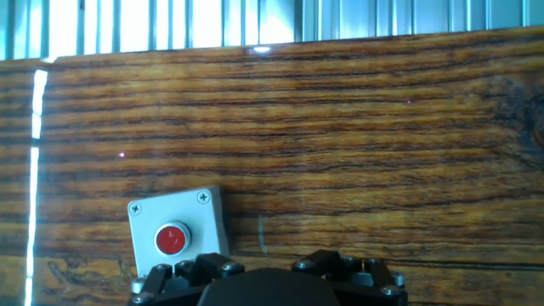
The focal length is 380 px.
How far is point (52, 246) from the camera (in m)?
0.41
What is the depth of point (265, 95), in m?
0.40
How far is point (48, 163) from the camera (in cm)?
40.9
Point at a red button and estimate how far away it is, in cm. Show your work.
Pixel: (171, 237)
Edges: (156, 240), (185, 240)
Apparent size = 185 - 156 = 29 px
True size ~ 2.3 cm
Distance = focal length * true size / apparent size = 380 * 2.3 / 29 = 30.1 cm
